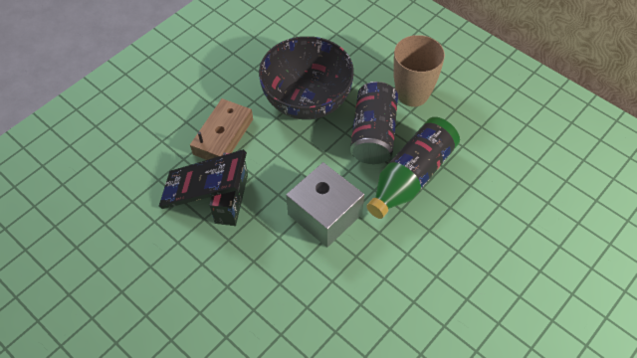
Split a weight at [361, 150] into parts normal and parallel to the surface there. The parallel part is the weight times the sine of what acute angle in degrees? 90
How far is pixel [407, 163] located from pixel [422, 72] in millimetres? 153
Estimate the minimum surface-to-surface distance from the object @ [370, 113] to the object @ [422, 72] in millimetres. 9
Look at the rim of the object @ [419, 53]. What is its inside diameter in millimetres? 77
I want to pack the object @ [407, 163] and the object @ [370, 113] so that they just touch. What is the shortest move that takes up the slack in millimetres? 7
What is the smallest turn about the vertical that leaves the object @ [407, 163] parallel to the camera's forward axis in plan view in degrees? 39
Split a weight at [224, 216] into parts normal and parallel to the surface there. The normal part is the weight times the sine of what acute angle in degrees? 0
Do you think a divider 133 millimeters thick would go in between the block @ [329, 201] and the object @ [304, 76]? no
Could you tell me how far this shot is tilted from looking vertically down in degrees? 33
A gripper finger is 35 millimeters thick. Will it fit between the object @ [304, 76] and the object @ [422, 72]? yes
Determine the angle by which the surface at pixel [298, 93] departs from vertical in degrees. 90
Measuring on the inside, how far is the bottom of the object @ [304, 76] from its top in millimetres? 68
